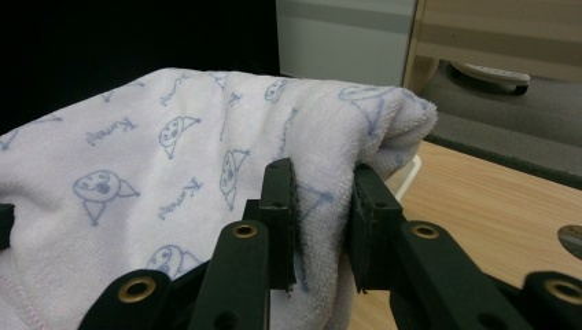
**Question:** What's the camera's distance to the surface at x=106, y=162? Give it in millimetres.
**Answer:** 144mm

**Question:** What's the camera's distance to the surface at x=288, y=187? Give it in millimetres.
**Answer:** 82mm

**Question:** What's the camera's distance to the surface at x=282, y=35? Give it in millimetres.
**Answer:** 1461mm

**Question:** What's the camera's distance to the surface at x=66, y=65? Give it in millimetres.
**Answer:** 822mm

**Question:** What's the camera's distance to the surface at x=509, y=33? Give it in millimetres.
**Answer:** 1060mm

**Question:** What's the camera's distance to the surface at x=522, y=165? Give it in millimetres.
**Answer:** 1172mm

